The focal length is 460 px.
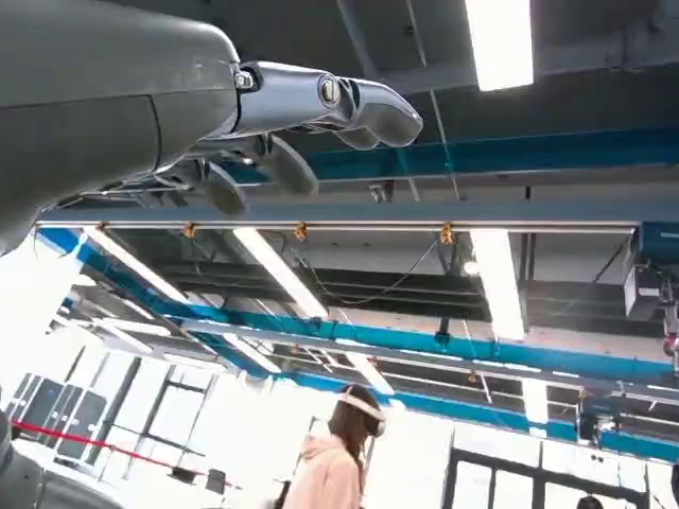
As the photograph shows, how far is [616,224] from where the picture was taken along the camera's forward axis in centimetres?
209.7

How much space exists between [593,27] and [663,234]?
2.741ft

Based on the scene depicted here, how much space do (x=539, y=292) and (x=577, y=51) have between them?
1746mm

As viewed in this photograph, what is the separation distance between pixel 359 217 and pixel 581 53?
128.1cm

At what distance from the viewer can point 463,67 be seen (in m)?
2.021

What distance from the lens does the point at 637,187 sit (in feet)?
8.525

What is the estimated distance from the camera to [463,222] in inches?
93.49

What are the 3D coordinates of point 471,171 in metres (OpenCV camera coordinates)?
(0.628, -0.399, 2.233)

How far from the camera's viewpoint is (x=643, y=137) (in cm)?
200.5

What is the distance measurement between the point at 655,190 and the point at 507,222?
37.85 inches

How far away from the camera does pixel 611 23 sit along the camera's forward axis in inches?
69.65

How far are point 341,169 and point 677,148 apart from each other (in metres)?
1.487

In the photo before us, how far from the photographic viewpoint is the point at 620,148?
79.44 inches

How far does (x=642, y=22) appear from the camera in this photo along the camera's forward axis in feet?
5.547

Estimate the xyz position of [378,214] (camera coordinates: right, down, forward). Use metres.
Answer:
(0.211, -0.223, 2.582)

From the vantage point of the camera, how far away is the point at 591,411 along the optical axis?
10.952 feet

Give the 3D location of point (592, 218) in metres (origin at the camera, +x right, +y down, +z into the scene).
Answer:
(1.150, -0.162, 2.156)

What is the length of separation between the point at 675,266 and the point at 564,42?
966 mm
